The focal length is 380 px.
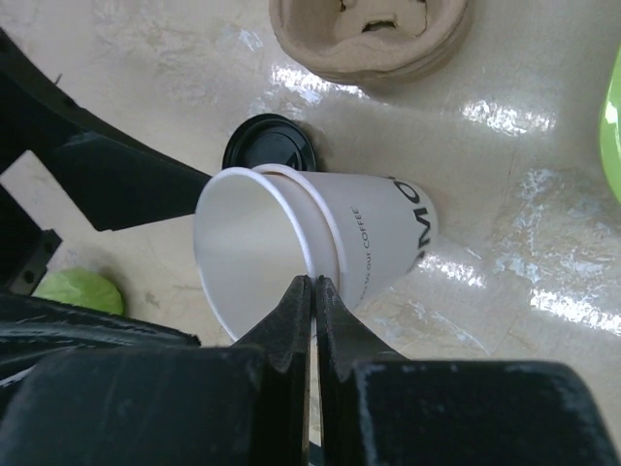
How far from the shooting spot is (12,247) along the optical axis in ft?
0.562

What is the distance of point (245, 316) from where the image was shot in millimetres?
202

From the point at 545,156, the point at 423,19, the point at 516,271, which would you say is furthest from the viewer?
the point at 516,271

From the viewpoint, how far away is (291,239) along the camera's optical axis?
21.1 centimetres

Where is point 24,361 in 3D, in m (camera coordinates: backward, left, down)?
(-0.110, 0.086, 0.036)

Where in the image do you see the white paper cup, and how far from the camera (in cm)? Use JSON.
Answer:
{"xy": [381, 241], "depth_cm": 18.4}

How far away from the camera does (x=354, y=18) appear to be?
0.231m

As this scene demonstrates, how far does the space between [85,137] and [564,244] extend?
0.912 ft

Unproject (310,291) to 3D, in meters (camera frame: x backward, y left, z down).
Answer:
(-0.131, 0.002, 0.018)

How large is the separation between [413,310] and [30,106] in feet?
0.867

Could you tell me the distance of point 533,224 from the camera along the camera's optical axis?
9.86 inches

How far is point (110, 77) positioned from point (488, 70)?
1.160 ft

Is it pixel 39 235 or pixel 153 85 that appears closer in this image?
pixel 39 235

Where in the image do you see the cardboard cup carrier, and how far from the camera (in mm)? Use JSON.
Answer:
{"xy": [369, 33], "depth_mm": 196}

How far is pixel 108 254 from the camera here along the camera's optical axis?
439 mm

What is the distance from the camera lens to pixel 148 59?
0.357 m

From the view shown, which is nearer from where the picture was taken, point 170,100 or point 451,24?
point 451,24

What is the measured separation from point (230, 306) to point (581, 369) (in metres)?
0.237

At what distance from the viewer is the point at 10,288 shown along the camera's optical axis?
154mm
